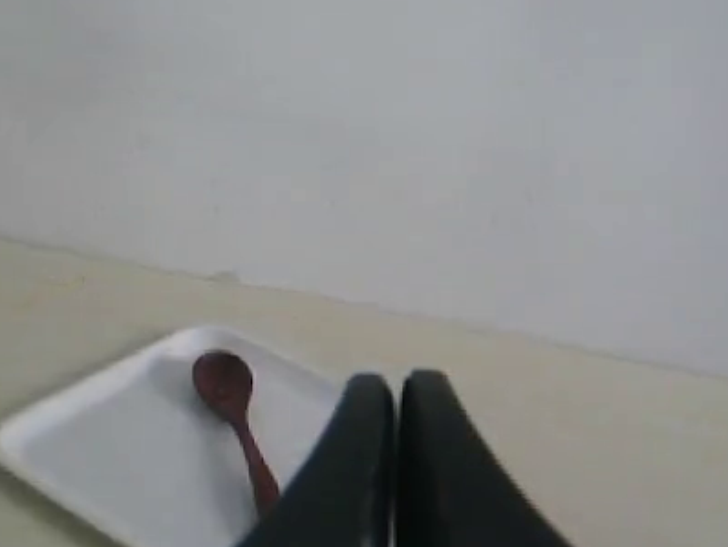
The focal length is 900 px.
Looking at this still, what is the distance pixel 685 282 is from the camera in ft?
2.250

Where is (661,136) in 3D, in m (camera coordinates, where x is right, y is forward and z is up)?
(0.216, 0.641, 0.099)

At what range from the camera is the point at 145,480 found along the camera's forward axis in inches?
21.66

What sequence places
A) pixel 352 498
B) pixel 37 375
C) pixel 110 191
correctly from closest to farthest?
pixel 352 498 < pixel 37 375 < pixel 110 191

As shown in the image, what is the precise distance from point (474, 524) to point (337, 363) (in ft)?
2.021

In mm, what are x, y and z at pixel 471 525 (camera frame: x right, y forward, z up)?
(10, 82, -22)

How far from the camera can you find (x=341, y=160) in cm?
69.7

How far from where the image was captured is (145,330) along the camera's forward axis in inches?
27.96

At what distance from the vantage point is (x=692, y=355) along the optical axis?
2.338ft

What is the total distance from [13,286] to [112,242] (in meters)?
0.083

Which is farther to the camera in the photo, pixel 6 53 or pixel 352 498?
pixel 6 53

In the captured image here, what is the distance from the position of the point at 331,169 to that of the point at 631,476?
311 mm

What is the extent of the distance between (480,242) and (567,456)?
177 mm

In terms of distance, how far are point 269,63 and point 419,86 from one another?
0.116 meters

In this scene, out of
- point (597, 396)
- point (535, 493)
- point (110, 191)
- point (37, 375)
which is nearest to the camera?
point (535, 493)

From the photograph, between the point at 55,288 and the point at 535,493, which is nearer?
the point at 535,493

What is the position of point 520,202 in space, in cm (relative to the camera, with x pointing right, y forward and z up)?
(12.0, 68.3, 5.4)

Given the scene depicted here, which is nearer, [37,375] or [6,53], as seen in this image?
[37,375]

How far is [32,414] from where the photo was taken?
581 mm

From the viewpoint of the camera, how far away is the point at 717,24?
0.600 m

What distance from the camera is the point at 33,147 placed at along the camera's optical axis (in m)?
0.749

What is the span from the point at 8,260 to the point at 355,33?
0.367 m

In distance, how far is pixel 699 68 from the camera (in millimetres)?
615
